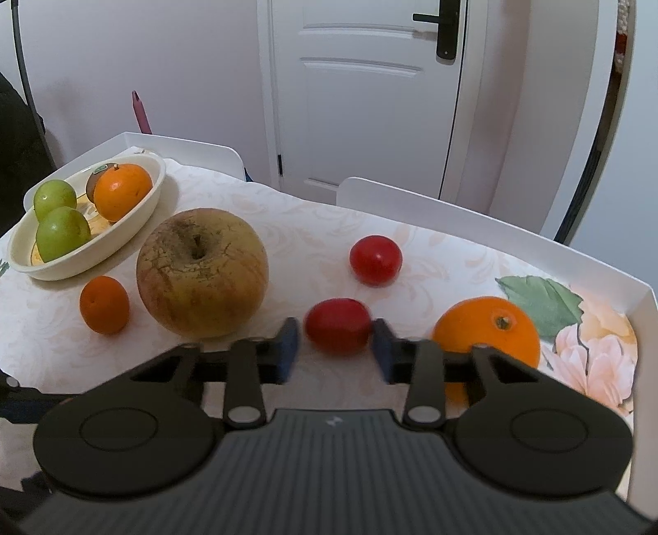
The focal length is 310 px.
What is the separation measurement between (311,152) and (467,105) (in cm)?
69.8

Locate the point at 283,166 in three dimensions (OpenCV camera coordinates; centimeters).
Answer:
(-23.7, -42.5, 142.5)

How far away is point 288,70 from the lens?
1.086 meters

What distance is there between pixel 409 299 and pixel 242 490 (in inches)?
6.37

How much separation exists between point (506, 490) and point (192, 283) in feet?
0.437

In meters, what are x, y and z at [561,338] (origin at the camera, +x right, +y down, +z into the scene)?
(0.148, 0.054, 0.154)

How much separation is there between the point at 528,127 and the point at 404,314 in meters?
0.506

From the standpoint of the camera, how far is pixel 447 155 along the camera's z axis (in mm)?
1002

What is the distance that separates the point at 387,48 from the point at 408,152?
40.1cm

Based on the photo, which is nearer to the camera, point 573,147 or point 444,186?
point 573,147

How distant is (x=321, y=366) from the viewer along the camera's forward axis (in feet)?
0.501

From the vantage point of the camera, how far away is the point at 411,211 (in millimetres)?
220

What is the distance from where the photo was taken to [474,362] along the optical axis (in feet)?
0.258

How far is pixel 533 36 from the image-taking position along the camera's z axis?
0.443 metres

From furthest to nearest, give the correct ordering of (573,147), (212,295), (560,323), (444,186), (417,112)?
1. (444,186)
2. (417,112)
3. (573,147)
4. (560,323)
5. (212,295)

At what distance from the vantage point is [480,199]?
3.417ft

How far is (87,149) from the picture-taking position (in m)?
0.636

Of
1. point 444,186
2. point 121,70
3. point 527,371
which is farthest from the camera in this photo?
point 444,186

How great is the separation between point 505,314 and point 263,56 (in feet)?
4.389

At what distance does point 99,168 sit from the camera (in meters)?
0.251

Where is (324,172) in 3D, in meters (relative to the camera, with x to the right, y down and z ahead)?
(-0.038, -0.367, 1.332)

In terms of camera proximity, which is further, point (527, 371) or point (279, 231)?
point (279, 231)

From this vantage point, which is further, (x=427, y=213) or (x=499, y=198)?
(x=499, y=198)
